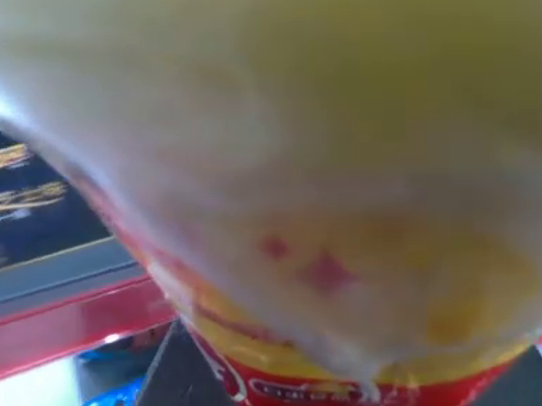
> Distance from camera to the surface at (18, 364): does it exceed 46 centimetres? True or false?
false
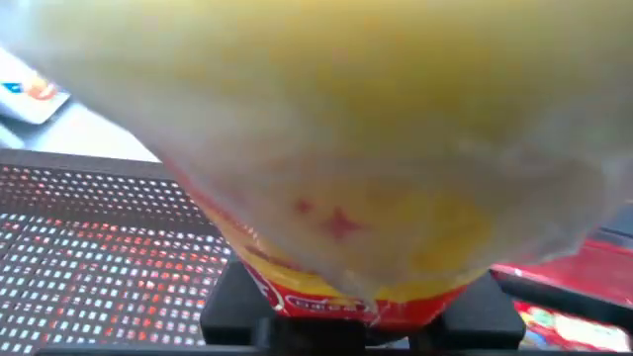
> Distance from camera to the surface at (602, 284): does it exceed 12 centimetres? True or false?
true
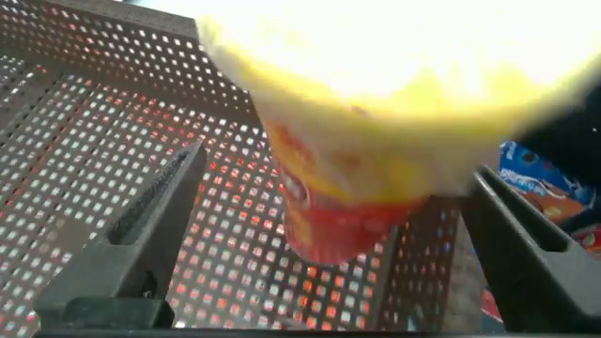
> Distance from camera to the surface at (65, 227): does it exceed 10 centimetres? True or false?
true
